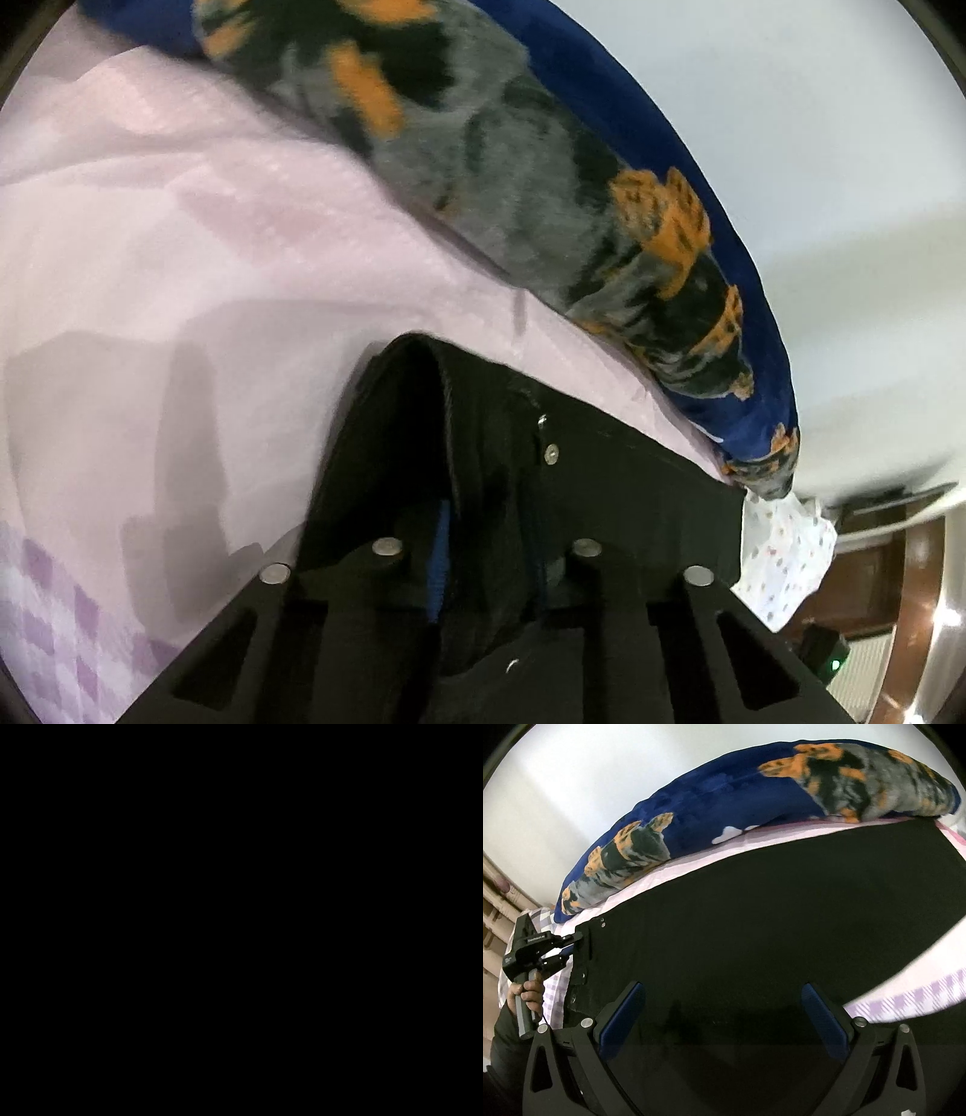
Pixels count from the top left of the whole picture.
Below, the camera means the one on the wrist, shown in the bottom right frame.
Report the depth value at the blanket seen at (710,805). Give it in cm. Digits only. 20.3
